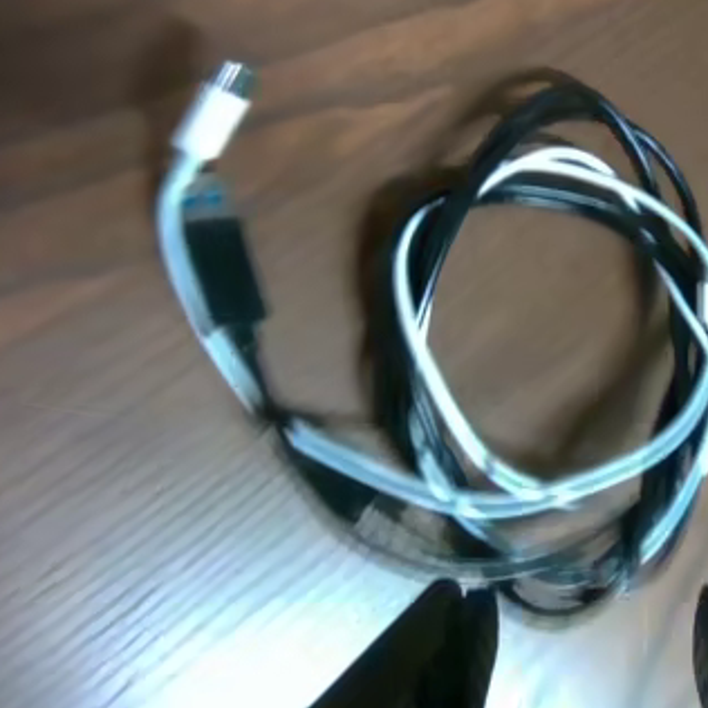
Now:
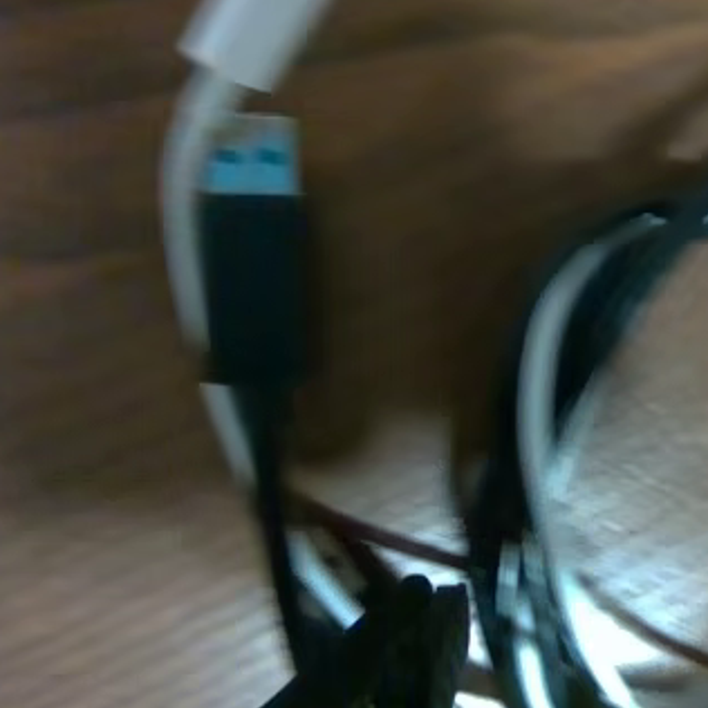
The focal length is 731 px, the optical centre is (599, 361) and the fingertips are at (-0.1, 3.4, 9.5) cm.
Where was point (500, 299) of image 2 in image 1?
[362, 260]
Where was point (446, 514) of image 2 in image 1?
[358, 395]
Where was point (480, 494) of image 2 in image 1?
[376, 377]
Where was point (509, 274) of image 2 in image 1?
[365, 245]
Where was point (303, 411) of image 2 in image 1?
[264, 344]
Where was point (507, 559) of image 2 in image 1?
[400, 409]
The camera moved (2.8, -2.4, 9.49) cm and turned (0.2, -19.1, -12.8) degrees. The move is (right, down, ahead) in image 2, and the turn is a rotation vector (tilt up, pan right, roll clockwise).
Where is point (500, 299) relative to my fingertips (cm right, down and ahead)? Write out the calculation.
Match in image 1: (362, 260)
Lens distortion: small
With the camera's turn undone = (362, 260) rotated by (-0.2, 19.1, 12.8) degrees = (638, 246)
Disparity in x = 638 − 500 = 138 px
Pixels from centre = 638 − 599 = 39 px
Depth = (focal length × move right − pixels from centre × move ahead) / disparity = (731 × 2.8 − 39 × 9.49) / 138 = (2046.8 − 370.11) / 138 = 1676.69 / 138 = 12.1 cm
Right of the camera = (x − centre x) × depth / focal length = (500 − 599) × 12.1 / 731 = -1.6 cm
Down from the camera = (y − centre y) × depth / focal length = (299 − 361) × 12.1 / 731 = -1.0 cm
Offset = (right, down, depth) − fingertips = (-1.6, -1.0, 12.1) − (-0.1, 3.4, 9.5) = (-1.5, -4.4, 2.6) cm
Between the fingers? no
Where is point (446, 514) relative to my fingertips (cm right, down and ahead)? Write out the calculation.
Match in image 1: (358, 395)
Lens distortion: small
With the camera's turn undone = (358, 395) rotated by (-0.2, 19.1, 12.8) degrees = (606, 371)
Disparity in x = 606 − 446 = 160 px
Pixels from centre = 606 − 599 = 7 px
Depth = (focal length × move right − pixels from centre × move ahead) / disparity = (731 × 2.8 − 7 × 9.49) / 160 = (2046.8 − 66.43) / 160 = 1980.37 / 160 = 12.4 cm
Right of the camera = (x − centre x) × depth / focal length = (446 − 599) × 12.4 / 731 = -2.6 cm
Down from the camera = (y − centre y) × depth / focal length = (514 − 361) × 12.4 / 731 = 2.6 cm
Offset = (right, down, depth) − fingertips = (-2.6, 2.6, 12.4) − (-0.1, 3.4, 9.5) = (-2.5, -0.8, 2.9) cm
Between the fingers? no
